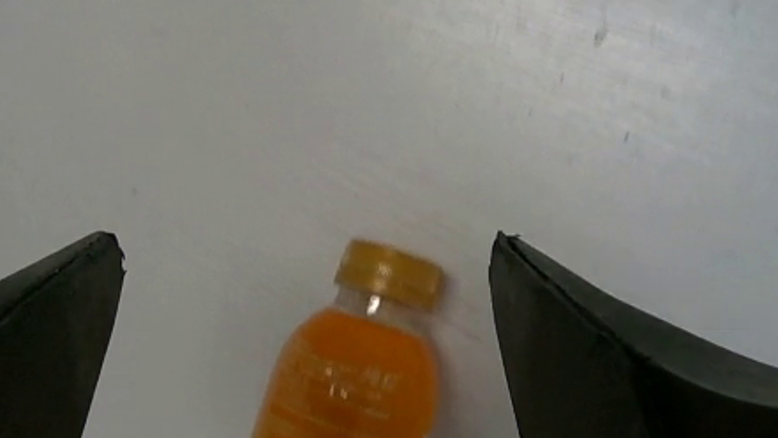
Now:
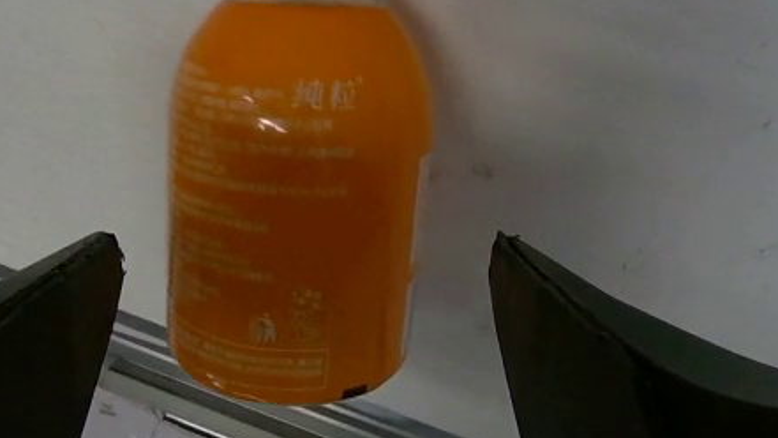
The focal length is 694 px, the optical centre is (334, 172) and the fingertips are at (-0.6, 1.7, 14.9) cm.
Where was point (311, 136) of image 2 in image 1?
[366, 400]
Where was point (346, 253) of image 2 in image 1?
out of view
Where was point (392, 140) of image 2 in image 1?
[411, 417]
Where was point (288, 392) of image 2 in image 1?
out of view
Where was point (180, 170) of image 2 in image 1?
[277, 402]
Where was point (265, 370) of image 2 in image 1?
out of view
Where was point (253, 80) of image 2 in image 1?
[339, 358]
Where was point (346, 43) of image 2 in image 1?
[395, 351]
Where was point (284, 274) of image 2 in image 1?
out of view
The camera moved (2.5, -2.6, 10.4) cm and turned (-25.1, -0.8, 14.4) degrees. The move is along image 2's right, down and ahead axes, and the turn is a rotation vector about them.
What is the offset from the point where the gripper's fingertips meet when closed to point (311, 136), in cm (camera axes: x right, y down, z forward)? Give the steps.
Same point in image 1: (366, 400)
Lens distortion: small
Corrected for the turn = (366, 400) rotated by (25.1, 0.8, -14.4) degrees = (390, 75)
Disparity in x = 390 − 311 = 79 px
Pixels from centre = 390 − 334 = 56 px
Depth = (focal length × move right − pixels from centre × move ahead) ÷ disparity = (694 × 2.5 − 56 × 10.4) ÷ 79 = (1735 − 582.4) ÷ 79 = 1152.6 ÷ 79 = 14.6 cm
Right of the camera = (x − centre x) × depth ÷ focal length = (311 − 334) × 14.6 ÷ 694 = -0.5 cm
Down from the camera = (y − centre y) × depth ÷ focal length = (136 − 172) × 14.6 ÷ 694 = -0.8 cm
Offset = (right, down, depth) − fingertips = (-0.5, -0.8, 14.6) − (-0.6, 1.7, 14.9) = (0.1, -2.5, -0.3) cm
Between the fingers? no
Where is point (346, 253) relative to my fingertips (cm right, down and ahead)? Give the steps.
Same point in image 1: out of view, so can't triangulate
Depth by eye ≈ 14.9 cm
Right of the camera = (x − centre x) × depth ÷ focal length = (346 − 334) × 14.9 ÷ 694 = 0.3 cm
Down from the camera = (y − centre y) × depth ÷ focal length = (253 − 172) × 14.9 ÷ 694 = 1.7 cm
Offset = (right, down, depth) − fingertips = (0.3, 1.7, 14.9) − (-0.6, 1.7, 14.9) = (0.9, 0.0, 0.0) cm
Between the fingers? yes
